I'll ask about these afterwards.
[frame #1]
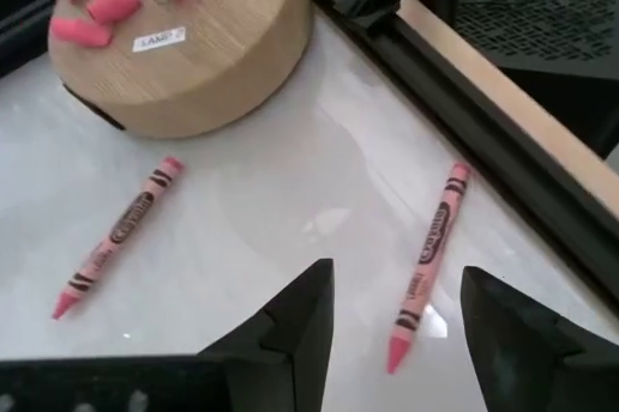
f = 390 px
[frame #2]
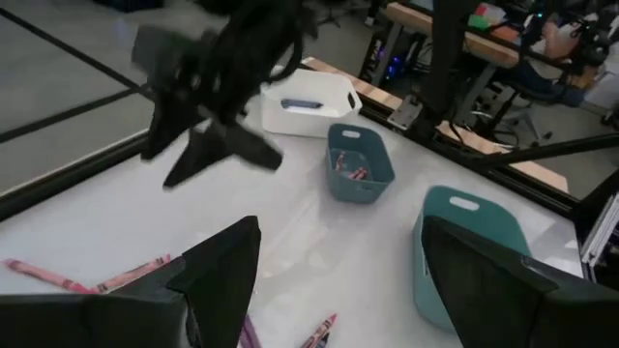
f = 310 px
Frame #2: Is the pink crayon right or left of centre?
Left.
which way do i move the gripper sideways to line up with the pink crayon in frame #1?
Left.
